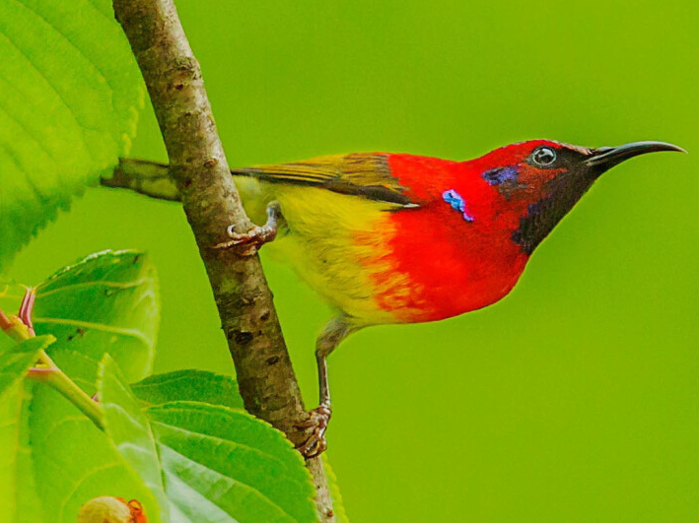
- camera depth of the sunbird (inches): 15.6
